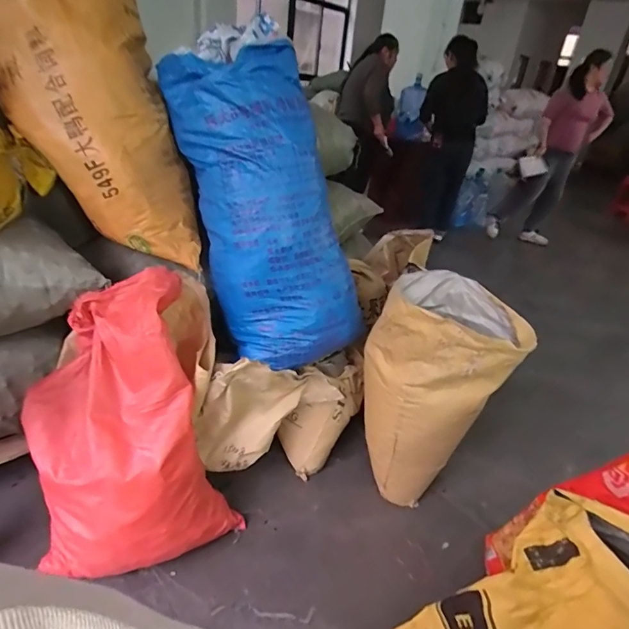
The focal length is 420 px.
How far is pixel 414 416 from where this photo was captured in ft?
3.887

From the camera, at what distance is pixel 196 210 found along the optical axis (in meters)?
1.221

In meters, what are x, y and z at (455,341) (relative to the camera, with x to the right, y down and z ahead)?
(0.347, 0.067, 1.045)

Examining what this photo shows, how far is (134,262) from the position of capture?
53.57 inches

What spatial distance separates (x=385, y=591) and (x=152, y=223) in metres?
1.154

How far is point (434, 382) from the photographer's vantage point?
44.32 inches

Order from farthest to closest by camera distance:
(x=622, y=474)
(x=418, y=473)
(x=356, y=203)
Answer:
(x=356, y=203) > (x=418, y=473) > (x=622, y=474)

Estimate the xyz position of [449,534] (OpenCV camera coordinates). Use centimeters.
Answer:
(39.6, 64.6, 124.3)

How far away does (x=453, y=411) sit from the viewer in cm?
117.4

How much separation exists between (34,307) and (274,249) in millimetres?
643

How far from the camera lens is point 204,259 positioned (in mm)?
1245

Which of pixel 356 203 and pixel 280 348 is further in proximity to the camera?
pixel 356 203

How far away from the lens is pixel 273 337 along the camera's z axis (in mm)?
1174

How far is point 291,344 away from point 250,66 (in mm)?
715

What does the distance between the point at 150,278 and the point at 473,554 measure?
3.807 feet

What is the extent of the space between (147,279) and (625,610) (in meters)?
1.116

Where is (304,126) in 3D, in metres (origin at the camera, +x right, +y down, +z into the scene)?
(-0.026, -0.495, 1.114)

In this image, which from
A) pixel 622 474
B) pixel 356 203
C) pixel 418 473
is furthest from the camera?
pixel 356 203

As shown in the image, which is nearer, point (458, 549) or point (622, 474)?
point (622, 474)

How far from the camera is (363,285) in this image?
152.1 centimetres

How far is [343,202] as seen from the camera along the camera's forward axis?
1.919 metres

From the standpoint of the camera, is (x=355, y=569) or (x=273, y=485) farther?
(x=273, y=485)

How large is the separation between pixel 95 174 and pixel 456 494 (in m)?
1.364
